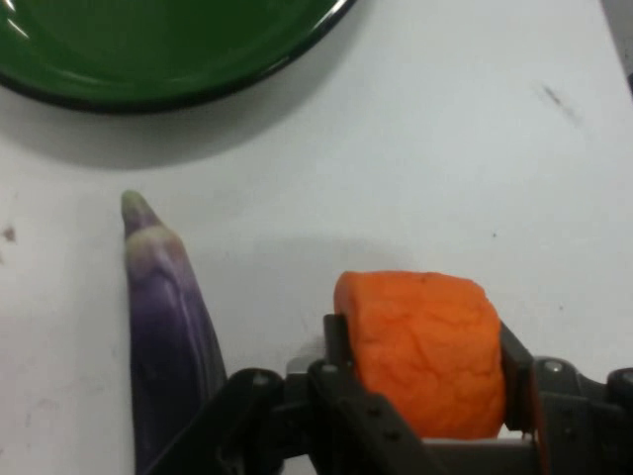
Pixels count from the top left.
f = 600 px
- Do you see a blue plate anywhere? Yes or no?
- No
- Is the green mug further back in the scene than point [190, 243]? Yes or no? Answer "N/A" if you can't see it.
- N/A
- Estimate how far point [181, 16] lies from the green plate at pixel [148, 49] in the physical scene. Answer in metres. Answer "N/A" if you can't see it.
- 0.020 meters
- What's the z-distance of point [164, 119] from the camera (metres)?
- 0.250 meters
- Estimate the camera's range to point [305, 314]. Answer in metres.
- 0.229 meters
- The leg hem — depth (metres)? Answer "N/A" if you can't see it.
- N/A
